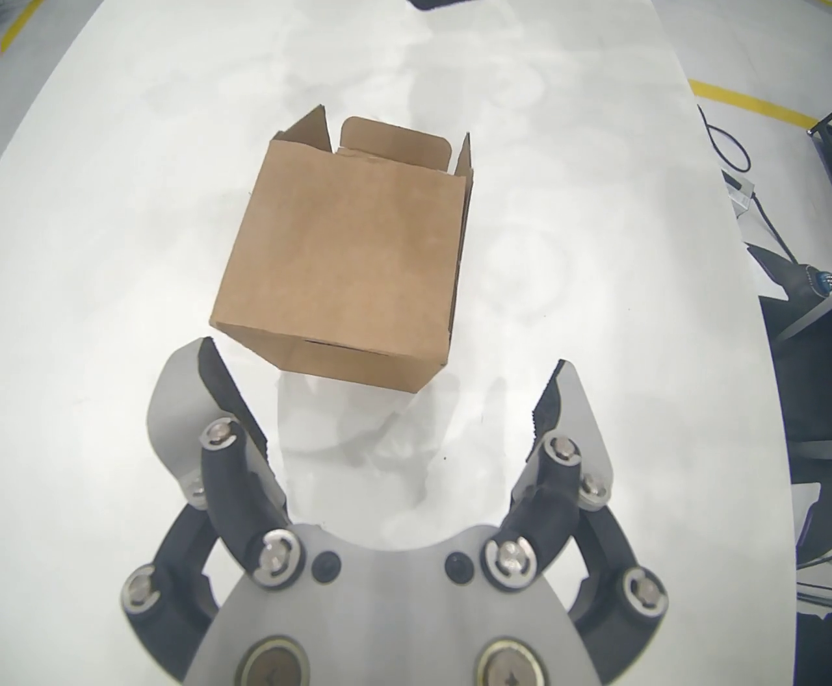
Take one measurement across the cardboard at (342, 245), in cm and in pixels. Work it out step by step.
Real size ≈ 8.1 cm
Edge pixels: (241, 224), (458, 270)
Size in pixels = sqrt((458 - 241)^2 + (270 - 224)^2) = 222 px
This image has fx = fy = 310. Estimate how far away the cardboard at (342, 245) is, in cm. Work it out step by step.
Distance = focal length * real size / size in pixels = 310 * 8.1 / 222 = 11.3 cm
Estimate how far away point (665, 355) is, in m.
0.203
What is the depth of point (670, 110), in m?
0.271
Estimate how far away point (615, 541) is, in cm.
7.3
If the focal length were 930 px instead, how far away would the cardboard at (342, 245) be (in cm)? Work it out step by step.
Distance = focal length * real size / size in pixels = 930 * 8.1 / 222 = 33.9 cm
